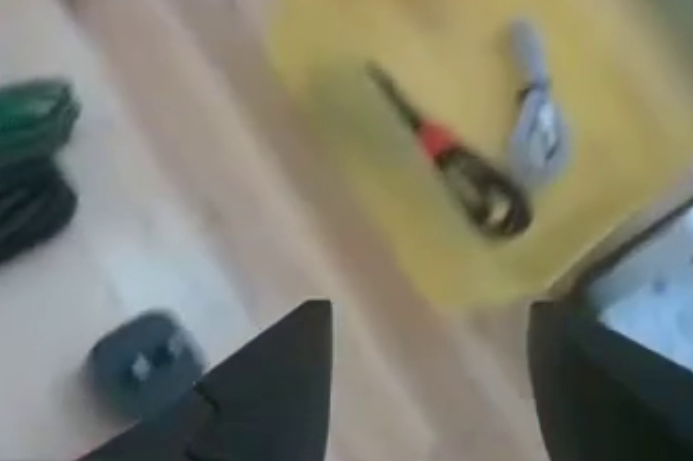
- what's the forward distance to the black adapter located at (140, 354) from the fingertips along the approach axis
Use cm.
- 10.9 cm.
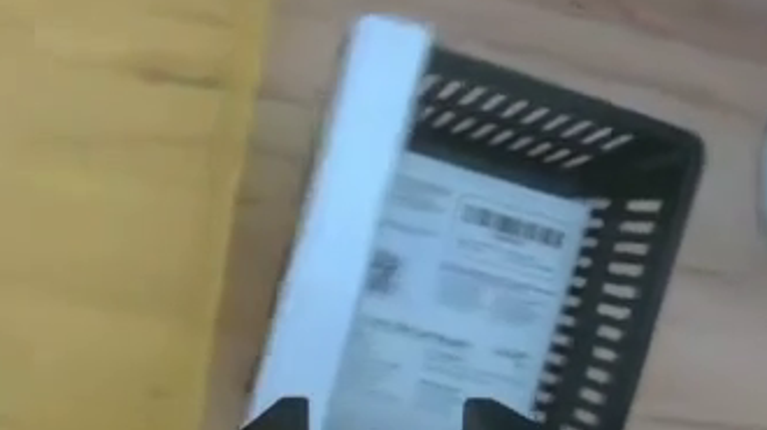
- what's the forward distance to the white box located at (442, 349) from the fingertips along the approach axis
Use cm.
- 13.6 cm.
